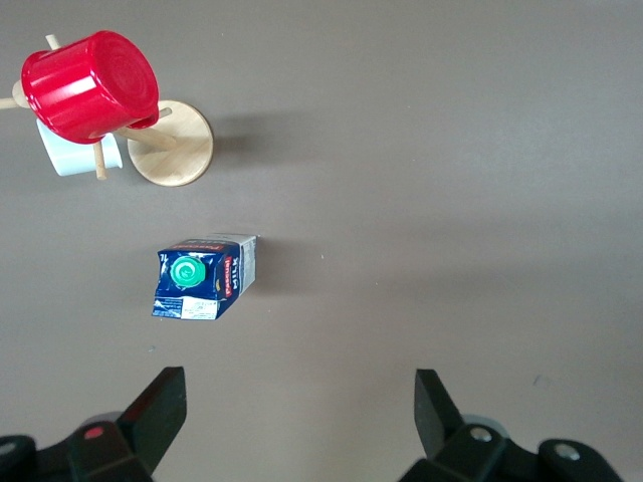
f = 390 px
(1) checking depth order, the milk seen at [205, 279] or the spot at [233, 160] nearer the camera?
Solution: The closer one is the milk seen at [205, 279].
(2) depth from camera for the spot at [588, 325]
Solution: Somewhere near 621 mm.
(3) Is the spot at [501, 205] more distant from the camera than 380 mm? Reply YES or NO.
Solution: YES
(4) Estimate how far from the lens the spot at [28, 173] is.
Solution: It's about 588 mm away.
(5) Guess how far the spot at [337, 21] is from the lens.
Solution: 562 mm, roughly.
